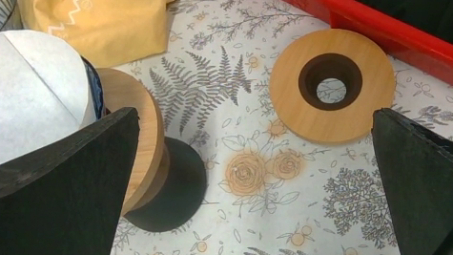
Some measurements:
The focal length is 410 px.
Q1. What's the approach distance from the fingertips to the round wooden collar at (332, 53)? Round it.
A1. about 19 centimeters

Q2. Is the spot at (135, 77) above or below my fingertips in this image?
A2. above

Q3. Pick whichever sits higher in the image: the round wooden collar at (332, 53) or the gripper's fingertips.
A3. the round wooden collar at (332, 53)

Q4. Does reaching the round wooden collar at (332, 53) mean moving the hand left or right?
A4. right

